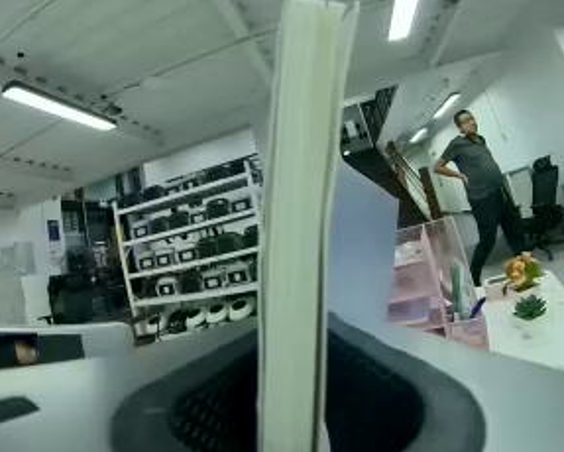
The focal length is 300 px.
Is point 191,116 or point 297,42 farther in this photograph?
point 191,116

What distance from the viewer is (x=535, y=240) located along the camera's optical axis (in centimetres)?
288.7

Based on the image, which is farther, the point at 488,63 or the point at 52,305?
the point at 52,305

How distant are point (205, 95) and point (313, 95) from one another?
3.676m

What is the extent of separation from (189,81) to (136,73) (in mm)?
584

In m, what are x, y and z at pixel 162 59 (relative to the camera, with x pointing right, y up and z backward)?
(-1.154, 1.499, -2.400)

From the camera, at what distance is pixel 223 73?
9.531ft

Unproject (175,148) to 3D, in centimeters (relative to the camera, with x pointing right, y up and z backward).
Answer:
(-156.5, 109.1, -412.9)

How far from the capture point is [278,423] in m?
0.095

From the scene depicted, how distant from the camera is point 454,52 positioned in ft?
10.336

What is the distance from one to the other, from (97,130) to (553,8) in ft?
19.256

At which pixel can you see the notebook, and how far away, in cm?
(299, 256), 8.7 cm

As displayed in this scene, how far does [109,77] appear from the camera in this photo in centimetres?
244.3

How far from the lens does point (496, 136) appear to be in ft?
12.687

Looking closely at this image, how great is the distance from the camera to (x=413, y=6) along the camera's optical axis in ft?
5.508

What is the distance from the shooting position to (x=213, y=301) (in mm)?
3754

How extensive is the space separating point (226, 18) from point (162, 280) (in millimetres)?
3210

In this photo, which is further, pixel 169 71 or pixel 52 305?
pixel 52 305
